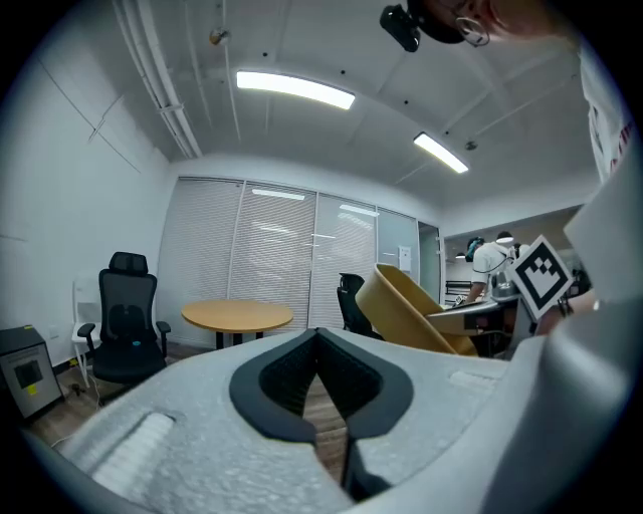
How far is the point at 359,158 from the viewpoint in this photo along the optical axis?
2.675 meters

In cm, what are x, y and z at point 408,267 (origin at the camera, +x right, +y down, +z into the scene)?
(172.4, 24.4, 273.3)

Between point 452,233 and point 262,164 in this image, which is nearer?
point 262,164

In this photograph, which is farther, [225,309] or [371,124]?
[371,124]

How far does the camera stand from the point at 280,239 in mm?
2067

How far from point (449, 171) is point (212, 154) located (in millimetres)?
5025

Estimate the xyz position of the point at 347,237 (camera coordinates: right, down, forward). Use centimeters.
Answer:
(42.2, -28.5, 238.7)

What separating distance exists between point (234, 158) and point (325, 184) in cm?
152.4

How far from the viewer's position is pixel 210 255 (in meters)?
1.751

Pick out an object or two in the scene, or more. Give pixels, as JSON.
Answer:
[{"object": "container", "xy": [413, 308]}]

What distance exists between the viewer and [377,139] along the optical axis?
7.804 ft

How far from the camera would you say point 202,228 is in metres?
1.746

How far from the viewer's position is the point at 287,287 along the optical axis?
202.6cm

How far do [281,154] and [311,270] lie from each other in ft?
6.457

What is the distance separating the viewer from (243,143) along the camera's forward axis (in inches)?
79.05

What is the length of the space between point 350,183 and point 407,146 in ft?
4.919

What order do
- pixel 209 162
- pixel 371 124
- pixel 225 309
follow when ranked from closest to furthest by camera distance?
pixel 225 309, pixel 209 162, pixel 371 124

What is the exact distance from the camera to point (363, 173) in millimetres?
2659
